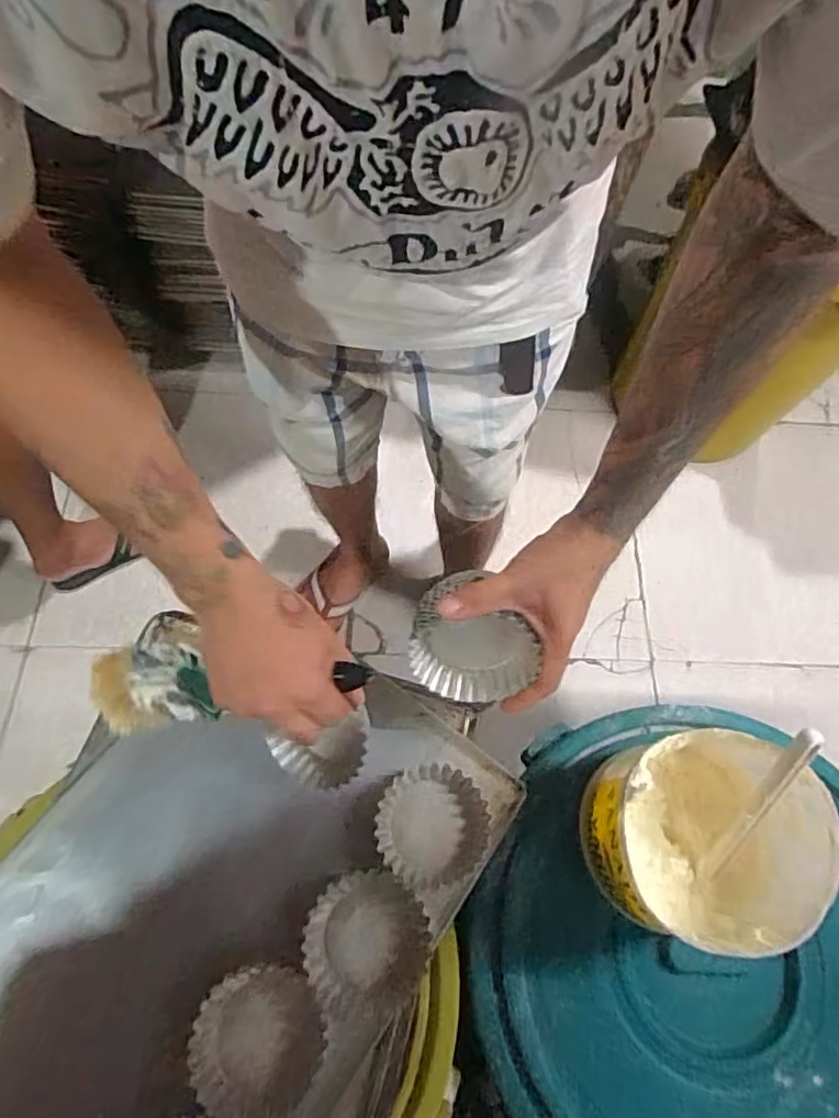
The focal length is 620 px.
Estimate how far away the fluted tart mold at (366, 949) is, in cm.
49.9
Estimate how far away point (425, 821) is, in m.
0.53
